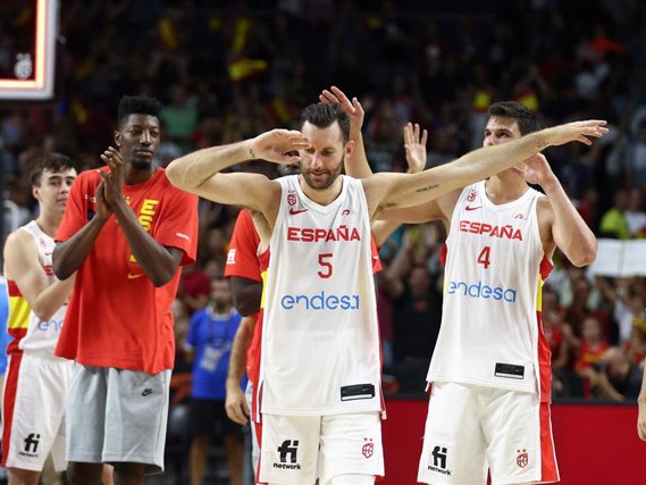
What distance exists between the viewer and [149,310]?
1450cm

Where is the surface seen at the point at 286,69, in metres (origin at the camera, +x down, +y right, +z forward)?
(-2.71, -0.57, 39.62)

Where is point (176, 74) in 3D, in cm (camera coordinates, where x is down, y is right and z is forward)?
(-255, -222, 3830)

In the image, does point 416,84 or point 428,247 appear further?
point 416,84

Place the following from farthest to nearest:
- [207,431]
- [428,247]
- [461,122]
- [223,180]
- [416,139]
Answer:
[461,122], [428,247], [207,431], [416,139], [223,180]

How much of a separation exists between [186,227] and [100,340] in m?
0.83

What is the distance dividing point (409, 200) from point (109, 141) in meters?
23.2

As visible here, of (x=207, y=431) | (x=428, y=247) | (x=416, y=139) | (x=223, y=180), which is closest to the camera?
(x=223, y=180)

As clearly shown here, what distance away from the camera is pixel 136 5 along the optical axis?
4204cm

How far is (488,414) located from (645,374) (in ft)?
3.01

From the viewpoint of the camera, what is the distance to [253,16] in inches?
1635

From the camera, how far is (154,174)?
14979 mm

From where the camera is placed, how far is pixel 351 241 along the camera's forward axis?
12798 mm

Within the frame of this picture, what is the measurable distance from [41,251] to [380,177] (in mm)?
4080

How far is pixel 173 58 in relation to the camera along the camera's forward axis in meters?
39.1

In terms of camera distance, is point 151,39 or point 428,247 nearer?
point 428,247

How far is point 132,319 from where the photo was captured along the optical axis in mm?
14431

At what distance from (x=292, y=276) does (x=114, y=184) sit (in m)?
1.38

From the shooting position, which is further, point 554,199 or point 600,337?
point 600,337

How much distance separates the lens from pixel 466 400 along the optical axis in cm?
1361

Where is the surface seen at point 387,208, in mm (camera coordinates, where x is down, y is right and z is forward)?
(-182, 345, 13487)

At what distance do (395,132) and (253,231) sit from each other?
802 inches

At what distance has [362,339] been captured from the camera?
12.7 meters
